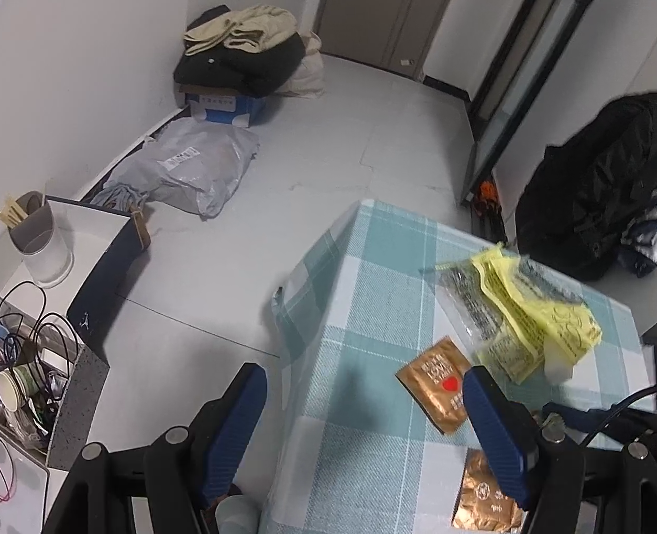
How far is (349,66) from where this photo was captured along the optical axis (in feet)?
6.264

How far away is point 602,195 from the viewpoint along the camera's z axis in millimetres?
372

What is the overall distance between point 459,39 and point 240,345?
2.307 metres

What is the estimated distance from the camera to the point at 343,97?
4.972ft

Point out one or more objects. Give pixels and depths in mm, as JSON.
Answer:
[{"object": "blue box", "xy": [241, 110], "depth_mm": 1101}, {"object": "black backpack", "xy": [599, 204], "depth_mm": 385}, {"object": "red heart", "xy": [451, 384], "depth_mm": 219}, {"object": "table", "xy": [363, 298], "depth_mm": 255}, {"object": "grey bag", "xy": [189, 167], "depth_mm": 756}, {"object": "yellow plastic bag", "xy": [536, 319], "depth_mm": 239}]

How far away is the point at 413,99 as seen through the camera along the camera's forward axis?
173.4cm

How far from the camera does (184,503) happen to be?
0.050 meters

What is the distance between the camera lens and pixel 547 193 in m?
0.522

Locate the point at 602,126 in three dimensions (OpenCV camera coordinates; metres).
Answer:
(0.480, -0.270, 0.381)

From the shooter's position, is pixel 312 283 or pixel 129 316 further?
pixel 129 316

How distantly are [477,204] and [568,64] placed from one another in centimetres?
63.4

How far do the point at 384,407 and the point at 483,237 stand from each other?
36.67 inches

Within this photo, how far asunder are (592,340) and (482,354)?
12.0 centimetres

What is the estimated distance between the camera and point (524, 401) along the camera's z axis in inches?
8.75

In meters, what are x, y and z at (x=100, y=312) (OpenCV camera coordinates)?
(-0.427, 0.073, 0.487)

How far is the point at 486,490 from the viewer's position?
0.170m

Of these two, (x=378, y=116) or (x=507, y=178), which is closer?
(x=507, y=178)

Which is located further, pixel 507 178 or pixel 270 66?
pixel 507 178
